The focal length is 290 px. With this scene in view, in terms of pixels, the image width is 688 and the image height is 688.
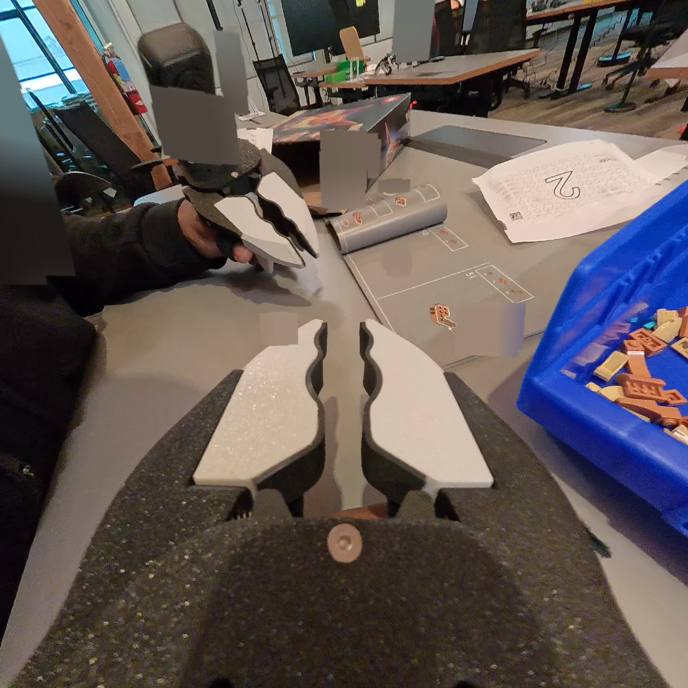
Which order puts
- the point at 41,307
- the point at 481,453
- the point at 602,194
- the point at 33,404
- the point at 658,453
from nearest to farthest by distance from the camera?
the point at 481,453 < the point at 658,453 < the point at 33,404 < the point at 41,307 < the point at 602,194

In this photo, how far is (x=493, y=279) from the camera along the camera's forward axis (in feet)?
0.850

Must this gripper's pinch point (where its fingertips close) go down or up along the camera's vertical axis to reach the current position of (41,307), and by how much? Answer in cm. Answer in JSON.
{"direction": "up", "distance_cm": 2.3}

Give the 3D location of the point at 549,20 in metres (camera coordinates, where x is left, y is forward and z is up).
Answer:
(-2.296, 3.219, 3.610)

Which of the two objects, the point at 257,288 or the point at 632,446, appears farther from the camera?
the point at 257,288

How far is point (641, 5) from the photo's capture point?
2709 millimetres

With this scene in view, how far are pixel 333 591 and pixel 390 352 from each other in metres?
0.072

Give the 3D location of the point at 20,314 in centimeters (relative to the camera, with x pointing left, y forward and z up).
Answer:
(26.0, 23.3, 2.4)

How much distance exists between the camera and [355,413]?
19.7 cm

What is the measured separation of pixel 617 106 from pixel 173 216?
4385mm

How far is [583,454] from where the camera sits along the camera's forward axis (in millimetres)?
128

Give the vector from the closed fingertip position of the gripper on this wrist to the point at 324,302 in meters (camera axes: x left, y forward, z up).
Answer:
(0.020, 0.143, 0.032)

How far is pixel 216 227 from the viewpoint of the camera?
0.250 meters

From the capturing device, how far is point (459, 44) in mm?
3251

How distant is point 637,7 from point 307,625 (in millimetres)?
5081

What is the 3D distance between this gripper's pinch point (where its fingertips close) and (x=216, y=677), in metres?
0.120

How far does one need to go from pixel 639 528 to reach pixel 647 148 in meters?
0.495

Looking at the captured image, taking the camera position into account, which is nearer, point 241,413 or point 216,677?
point 216,677

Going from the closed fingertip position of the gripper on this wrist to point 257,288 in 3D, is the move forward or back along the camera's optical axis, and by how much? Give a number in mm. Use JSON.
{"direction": "forward", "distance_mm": 183}

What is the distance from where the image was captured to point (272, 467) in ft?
0.215

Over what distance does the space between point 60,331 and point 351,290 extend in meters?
0.271

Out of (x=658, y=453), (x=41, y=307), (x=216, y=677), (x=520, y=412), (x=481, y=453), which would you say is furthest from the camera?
(x=41, y=307)

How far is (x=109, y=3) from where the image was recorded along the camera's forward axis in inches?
159.80

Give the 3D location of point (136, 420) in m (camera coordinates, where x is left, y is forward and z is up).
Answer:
(0.164, 0.229, -0.061)

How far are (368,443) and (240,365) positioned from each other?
0.201 m

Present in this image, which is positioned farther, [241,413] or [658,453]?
[658,453]

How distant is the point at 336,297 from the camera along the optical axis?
290 millimetres
